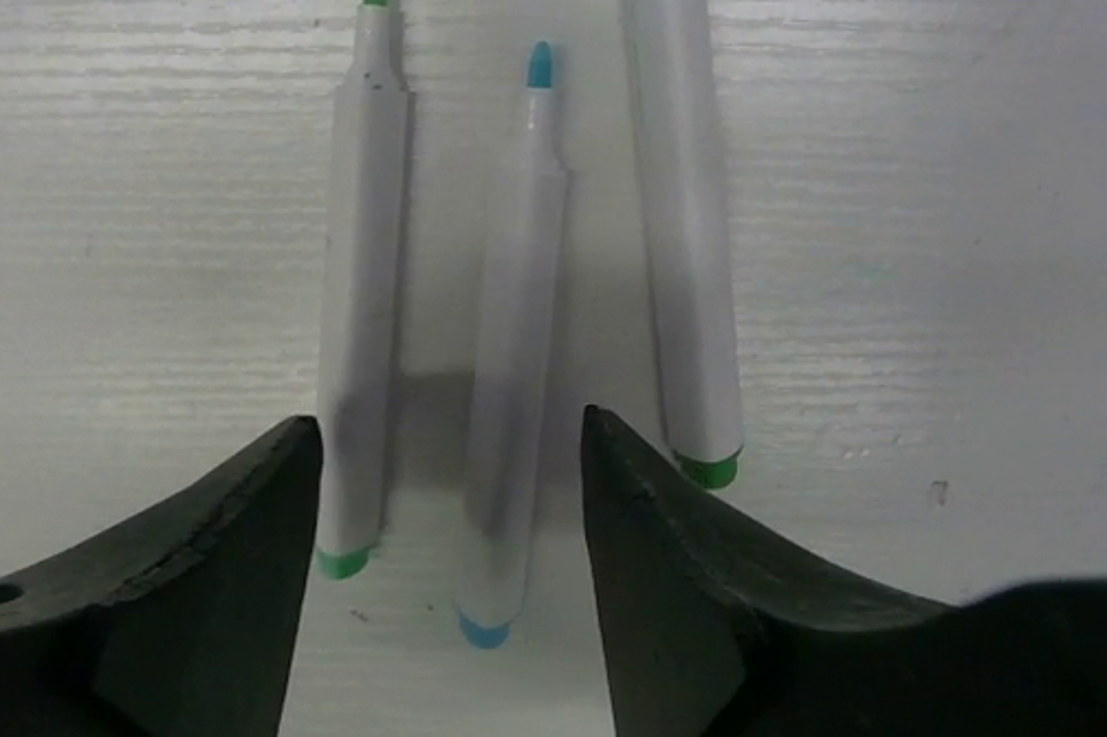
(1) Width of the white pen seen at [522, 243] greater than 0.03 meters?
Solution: Nope.
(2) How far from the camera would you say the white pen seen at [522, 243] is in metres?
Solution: Depth: 0.152 meters.
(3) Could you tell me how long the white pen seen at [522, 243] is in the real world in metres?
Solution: It comes to about 0.115 meters.
